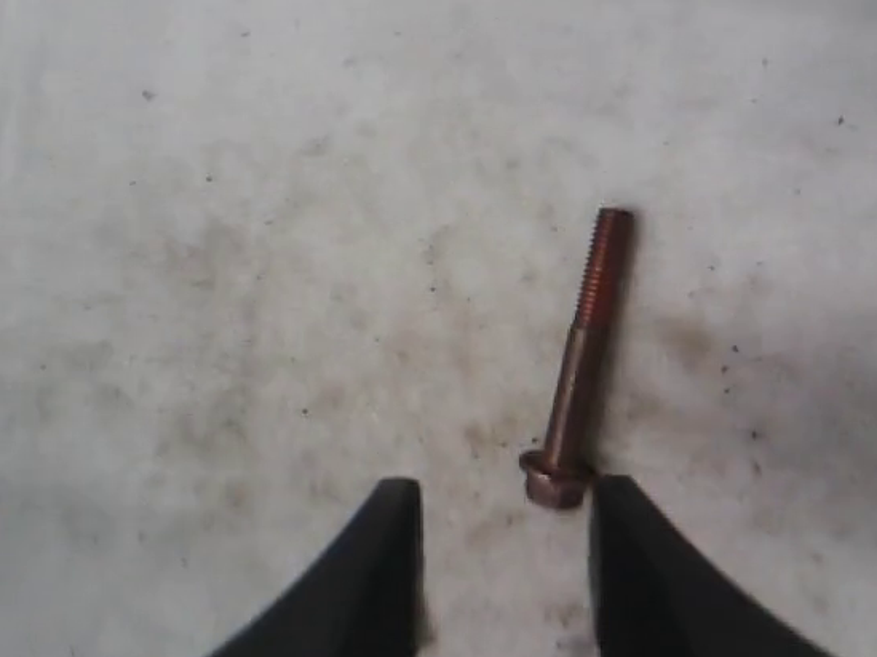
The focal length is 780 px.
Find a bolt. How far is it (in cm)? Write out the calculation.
Pixel: (558, 472)
Edges: (545, 506), (633, 229)
Size in the image = √((633 - 545)² + (506 - 229)²) = 291 px
Actual size ≈ 7.3 cm
Depth = focal length × actual size / size in the image = 780 × 7.3 / 291 = 19.6 cm
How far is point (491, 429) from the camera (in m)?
0.216
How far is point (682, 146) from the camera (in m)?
0.187
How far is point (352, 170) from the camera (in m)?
0.225
